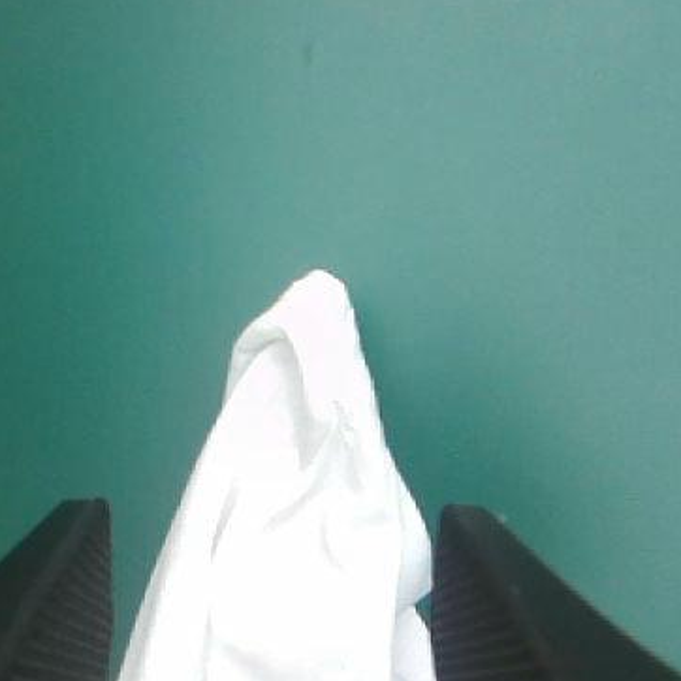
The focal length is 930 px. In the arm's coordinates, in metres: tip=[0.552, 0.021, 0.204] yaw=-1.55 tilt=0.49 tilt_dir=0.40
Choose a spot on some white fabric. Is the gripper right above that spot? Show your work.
White fabric: pixel (315, 546)
Where the gripper would land: (351, 498)
Gap right in the image ≈ -0.008 m
Gap up in the image ≈ -0.012 m
Image right, in the arm's axes = (cos(yaw), sin(yaw)) = (cos(-1.55), sin(-1.55)) = (0.021, -1.000)
Image up, in the arm's axes = (-sin(yaw), cos(yaw)) = (1.000, 0.021)
Move = gap right · image right + gap up · image up = -0.008 · (0.021, -1.000) + (-0.012) · (1.000, 0.021) = (-0.012, 0.008) m
Goal = tip + move = (0.552, 0.021) + (-0.012, 0.008) = (0.540, 0.029) m
Length of the move = √((-0.012)² + 0.008²) = 0.014 m
Lined up (within 0.02 m)? 0.014 < 0.02, so yes
